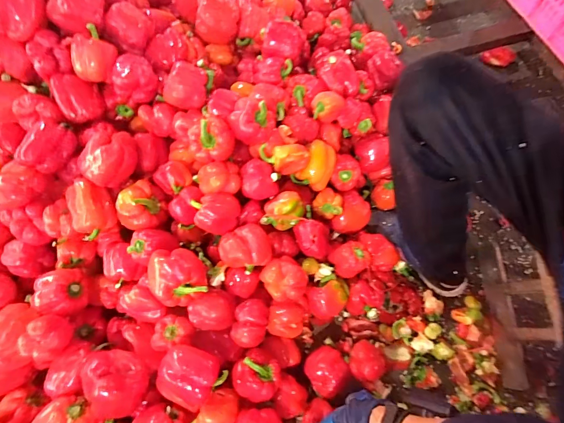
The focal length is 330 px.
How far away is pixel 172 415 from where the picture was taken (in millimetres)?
541

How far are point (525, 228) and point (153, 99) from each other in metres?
0.678

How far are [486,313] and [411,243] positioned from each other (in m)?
0.213

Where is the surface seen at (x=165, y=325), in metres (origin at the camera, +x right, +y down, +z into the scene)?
(-0.200, 0.196, 0.565)

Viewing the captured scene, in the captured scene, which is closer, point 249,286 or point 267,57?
point 249,286

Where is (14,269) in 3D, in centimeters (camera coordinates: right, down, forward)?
(-52.6, 11.3, 64.7)

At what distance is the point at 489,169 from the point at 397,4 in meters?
0.872

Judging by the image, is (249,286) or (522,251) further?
(522,251)

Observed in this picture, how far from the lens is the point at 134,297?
573 mm

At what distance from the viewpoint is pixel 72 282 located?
61.7 cm

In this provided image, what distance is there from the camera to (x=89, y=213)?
60.0cm

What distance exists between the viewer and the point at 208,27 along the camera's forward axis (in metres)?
0.736

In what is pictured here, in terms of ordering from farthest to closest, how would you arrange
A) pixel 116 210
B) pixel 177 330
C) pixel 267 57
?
pixel 267 57
pixel 116 210
pixel 177 330

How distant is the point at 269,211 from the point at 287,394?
0.316 m

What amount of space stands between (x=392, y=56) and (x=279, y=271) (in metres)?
0.560

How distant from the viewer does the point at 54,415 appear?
51.7 centimetres

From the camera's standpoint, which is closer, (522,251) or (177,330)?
(177,330)

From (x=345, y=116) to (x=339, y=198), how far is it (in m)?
0.174

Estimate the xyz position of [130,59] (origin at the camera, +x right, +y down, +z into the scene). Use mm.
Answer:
(-301, -301, 654)

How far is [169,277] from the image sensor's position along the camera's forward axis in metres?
0.515

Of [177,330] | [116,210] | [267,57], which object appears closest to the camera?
[177,330]

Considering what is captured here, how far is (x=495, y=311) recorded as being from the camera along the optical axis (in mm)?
636

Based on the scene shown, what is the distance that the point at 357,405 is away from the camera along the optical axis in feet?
1.576
